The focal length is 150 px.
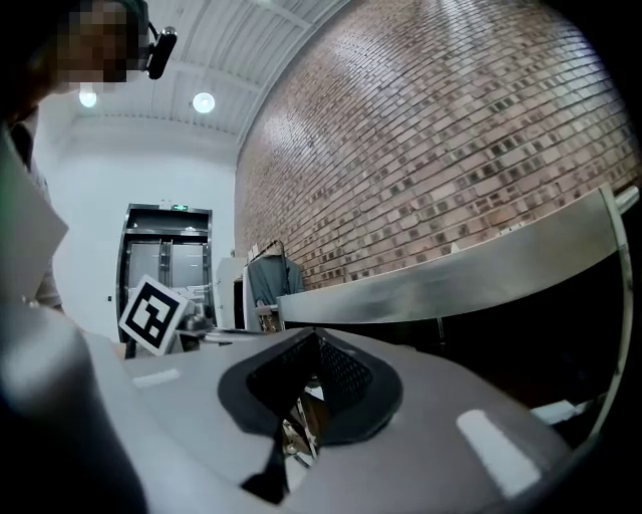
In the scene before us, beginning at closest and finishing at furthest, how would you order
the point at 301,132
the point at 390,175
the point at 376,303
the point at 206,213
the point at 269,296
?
the point at 376,303 → the point at 390,175 → the point at 269,296 → the point at 301,132 → the point at 206,213

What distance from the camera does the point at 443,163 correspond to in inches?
20.09

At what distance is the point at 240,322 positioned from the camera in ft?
4.63

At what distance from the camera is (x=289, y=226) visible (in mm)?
1456

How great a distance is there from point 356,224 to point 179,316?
890 mm

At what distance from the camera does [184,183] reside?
9.219 feet

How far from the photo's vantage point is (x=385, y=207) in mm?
744

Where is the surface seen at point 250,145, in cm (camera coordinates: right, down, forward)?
(-153.1, -253.8, 297.1)

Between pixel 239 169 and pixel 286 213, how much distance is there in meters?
3.33

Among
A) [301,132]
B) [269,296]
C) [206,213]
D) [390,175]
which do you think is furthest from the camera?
[206,213]

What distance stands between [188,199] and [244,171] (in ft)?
4.91

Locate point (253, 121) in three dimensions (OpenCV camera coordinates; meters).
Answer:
(-1.662, -3.504, 3.147)

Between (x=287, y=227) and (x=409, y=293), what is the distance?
1.38 m

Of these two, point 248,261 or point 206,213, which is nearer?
point 248,261

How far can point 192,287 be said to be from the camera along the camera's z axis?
265.8 centimetres

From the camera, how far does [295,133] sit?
144.8cm

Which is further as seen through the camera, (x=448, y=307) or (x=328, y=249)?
(x=328, y=249)

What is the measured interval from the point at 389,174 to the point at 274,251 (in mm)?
978

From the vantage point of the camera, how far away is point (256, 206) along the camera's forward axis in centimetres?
223.1

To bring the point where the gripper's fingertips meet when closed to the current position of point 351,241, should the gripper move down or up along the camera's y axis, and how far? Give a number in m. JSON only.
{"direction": "up", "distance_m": 0.125}

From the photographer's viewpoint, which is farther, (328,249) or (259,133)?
(259,133)

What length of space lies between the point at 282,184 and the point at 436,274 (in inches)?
67.69

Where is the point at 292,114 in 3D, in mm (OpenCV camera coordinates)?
(-297, -1772, 1543)

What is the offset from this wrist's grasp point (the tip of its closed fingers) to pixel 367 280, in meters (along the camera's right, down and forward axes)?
(0.098, -0.005, 0.152)

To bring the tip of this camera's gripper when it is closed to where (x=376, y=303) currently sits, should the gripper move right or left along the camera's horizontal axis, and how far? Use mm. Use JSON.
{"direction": "right", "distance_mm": 111}

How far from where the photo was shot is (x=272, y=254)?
122.4 centimetres

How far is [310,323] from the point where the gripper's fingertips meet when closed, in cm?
29.8
